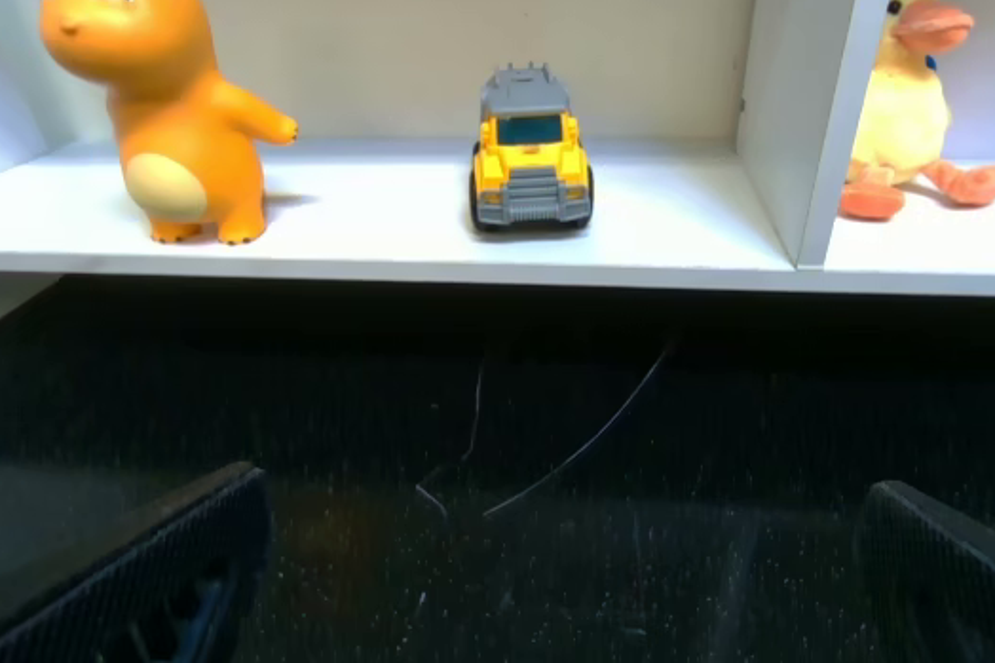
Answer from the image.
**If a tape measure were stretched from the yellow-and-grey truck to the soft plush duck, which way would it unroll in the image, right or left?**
right

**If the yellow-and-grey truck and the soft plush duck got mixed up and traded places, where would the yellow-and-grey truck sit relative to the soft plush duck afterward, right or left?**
right

